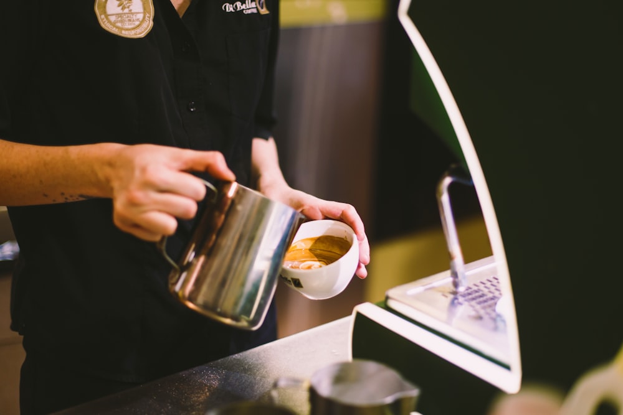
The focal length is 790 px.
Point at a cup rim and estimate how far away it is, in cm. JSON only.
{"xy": [333, 263], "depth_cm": 74.2}
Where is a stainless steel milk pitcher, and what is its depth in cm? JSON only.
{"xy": [234, 255], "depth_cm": 63.6}
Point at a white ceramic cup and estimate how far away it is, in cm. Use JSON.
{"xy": [329, 272], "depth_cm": 73.8}
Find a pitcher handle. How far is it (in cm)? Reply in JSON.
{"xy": [164, 237], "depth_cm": 63.1}
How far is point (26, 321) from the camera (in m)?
0.844
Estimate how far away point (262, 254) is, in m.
0.640
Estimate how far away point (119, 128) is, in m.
0.814
